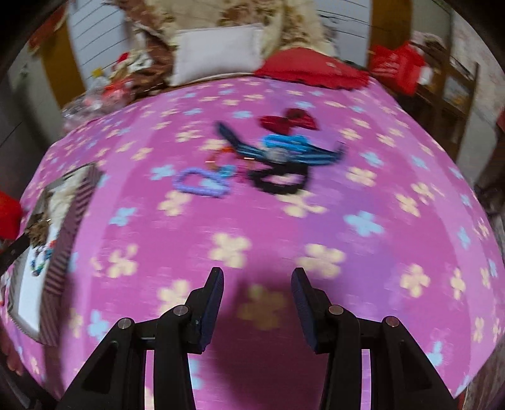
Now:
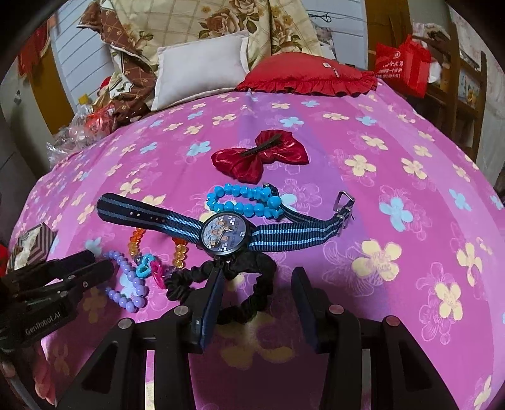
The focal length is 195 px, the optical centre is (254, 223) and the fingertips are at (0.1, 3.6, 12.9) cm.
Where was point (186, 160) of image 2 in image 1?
[235, 121]
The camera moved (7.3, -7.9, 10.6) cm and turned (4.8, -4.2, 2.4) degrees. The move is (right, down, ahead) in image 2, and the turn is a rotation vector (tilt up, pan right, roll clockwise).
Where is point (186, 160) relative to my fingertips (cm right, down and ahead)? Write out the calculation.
In image 1: (235, 121)
Lens distortion: significant, but it mostly cancels in the depth
Without the rotation = (235, 121) rotated by (-4.8, 4.2, -2.4) degrees = (246, 142)
Disparity in x = 246 - 186 = 60 px
Pixels from centre = 246 - 254 = -8 px
Depth = (focal length · move right - pixels from centre · move ahead) / disparity = (195 · 7.3 - (-8) · 10.6) / 60 = (1423.5 - (-84.8)) / 60 = 1508.3 / 60 = 25.1 cm
Right of the camera ≈ -9.5 cm
Down from the camera ≈ -8.8 cm
From the fingertips = (right, down, depth) - fingertips = (-9.5, -8.8, 25.1) - (0.1, 3.6, 12.9) = (-9.6, -12.4, 12.2) cm
Is that point where the fingertips would close? no
